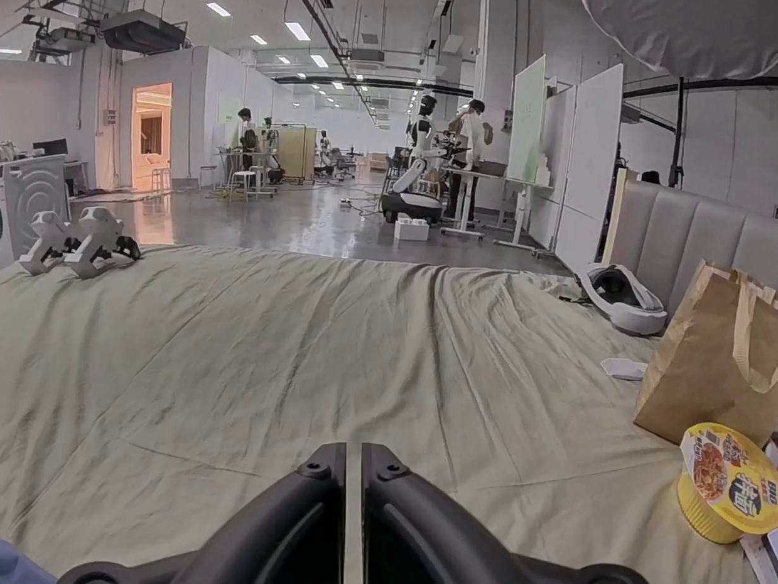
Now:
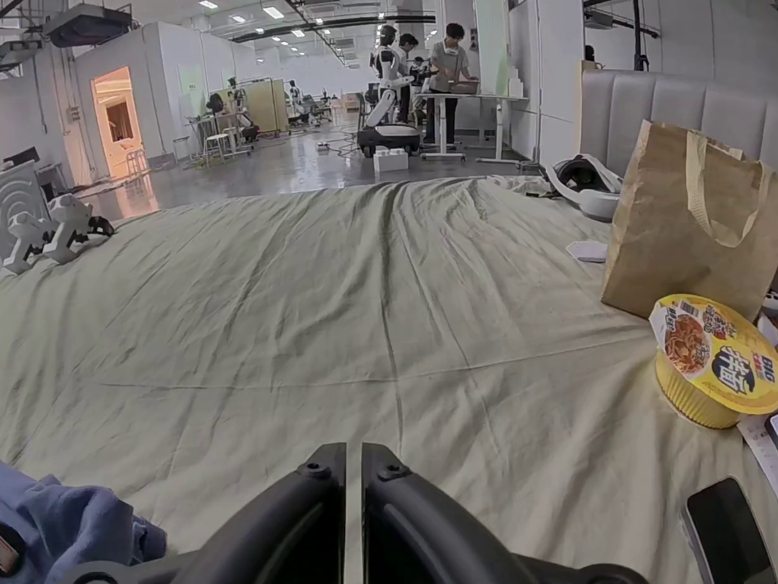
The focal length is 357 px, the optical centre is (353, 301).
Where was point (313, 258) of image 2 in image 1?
[362, 340]
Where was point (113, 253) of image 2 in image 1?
[141, 282]
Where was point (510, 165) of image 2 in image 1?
[526, 251]
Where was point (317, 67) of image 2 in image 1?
[349, 121]
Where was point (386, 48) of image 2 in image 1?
[424, 118]
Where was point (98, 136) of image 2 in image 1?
[129, 144]
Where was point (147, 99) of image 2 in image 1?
[183, 119]
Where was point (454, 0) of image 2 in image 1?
[494, 79]
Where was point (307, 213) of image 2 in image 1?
[350, 285]
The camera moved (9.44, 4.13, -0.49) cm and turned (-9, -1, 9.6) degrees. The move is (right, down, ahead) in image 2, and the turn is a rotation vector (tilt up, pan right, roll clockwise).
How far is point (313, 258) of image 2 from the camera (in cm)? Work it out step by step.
Same point in image 1: (362, 340)
Lens distortion: small
Without the rotation = (362, 340) rotated by (9, 1, -9.6) degrees = (370, 281)
Shift in x = 370 - 313 = 57 px
Pixels from centre = 370 - 353 = 17 px
Depth = (focal length * move right - pixels from centre * move ahead) / shift = (357 * 9.44 - 17 * (-0.49)) / 57 = (3370.08 - (-8.33)) / 57 = 3378.41 / 57 = 59.3 cm
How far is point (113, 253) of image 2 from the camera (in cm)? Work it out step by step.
Same point in image 1: (141, 282)
Lens distortion: too large to triangulate
Depth ~ 75.4 cm
